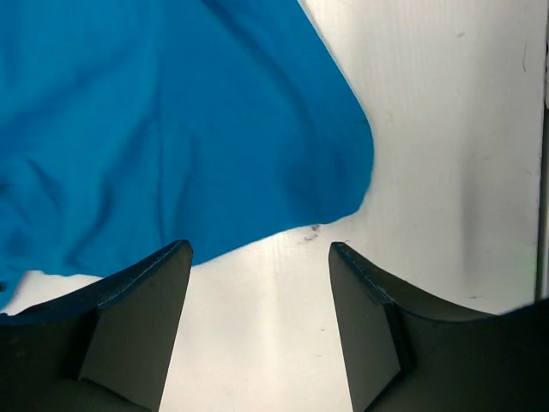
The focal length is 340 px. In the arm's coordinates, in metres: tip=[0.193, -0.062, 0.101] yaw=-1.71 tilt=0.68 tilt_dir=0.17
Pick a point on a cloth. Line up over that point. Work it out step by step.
Cloth: at (204, 122)
Spot straight below the gripper: (294, 205)
Gap right in the image ≈ -0.064 m
Gap up in the image ≈ 0.057 m
Image right, in the arm's axes = (cos(yaw), sin(yaw)) = (cos(-1.71), sin(-1.71)) = (-0.139, -0.990)
Image up, in the arm's axes = (-sin(yaw), cos(yaw)) = (0.990, -0.139)
Move = gap right · image right + gap up · image up = -0.064 · (-0.139, -0.990) + 0.057 · (0.990, -0.139) = (0.065, 0.055) m
New position = tip + move = (0.193, -0.062) + (0.065, 0.055) = (0.258, -0.007) m
Distance to move = √(0.065² + 0.055²) = 0.085 m
Lined up already (within 0.02 m)? 0.085 ≥ 0.02, so no
